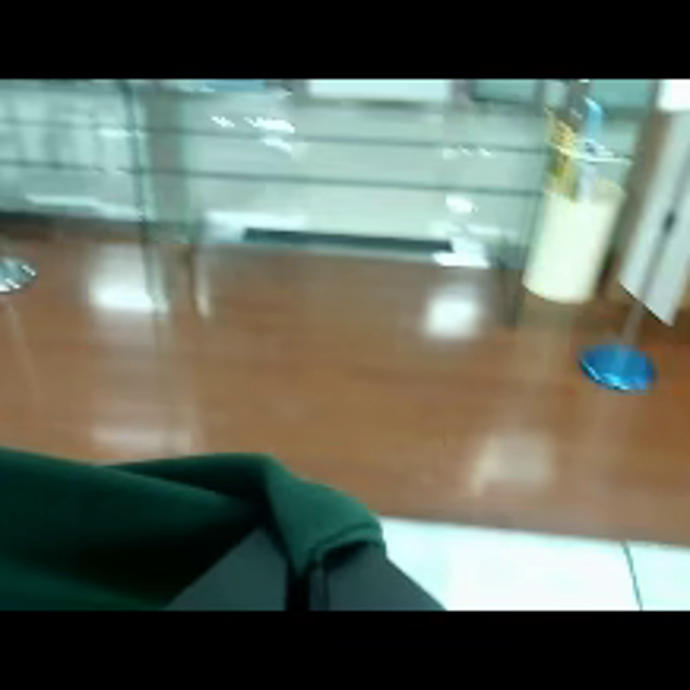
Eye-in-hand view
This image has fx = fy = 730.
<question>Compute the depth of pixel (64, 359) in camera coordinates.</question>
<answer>About 1157 millimetres.</answer>
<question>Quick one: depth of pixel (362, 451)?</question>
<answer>About 1017 millimetres.</answer>
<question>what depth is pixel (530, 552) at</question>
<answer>About 869 millimetres.</answer>
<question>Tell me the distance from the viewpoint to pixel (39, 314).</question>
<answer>About 1258 millimetres.</answer>
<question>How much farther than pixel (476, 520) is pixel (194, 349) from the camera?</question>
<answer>About 277 millimetres.</answer>
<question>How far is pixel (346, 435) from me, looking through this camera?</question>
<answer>About 1043 millimetres.</answer>
